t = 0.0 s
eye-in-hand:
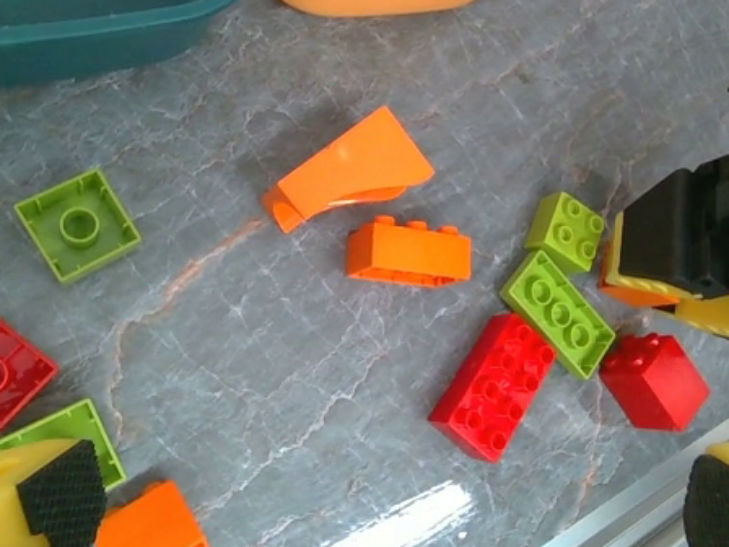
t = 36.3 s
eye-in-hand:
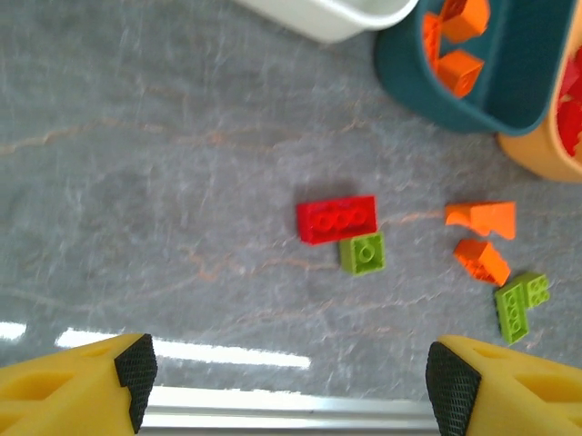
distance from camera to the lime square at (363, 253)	30 cm
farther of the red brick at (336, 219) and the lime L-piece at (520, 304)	the lime L-piece
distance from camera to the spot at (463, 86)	33 cm
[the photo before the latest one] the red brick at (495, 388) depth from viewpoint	30 cm
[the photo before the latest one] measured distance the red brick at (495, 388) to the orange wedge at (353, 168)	12 cm
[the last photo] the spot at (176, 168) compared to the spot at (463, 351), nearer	the spot at (463, 351)
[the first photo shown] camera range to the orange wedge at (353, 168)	27 cm
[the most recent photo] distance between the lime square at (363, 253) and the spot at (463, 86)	19 cm
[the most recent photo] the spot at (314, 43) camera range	29 cm
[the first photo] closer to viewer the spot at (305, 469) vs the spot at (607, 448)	the spot at (305, 469)
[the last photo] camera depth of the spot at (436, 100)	27 cm
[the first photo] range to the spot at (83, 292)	25 cm
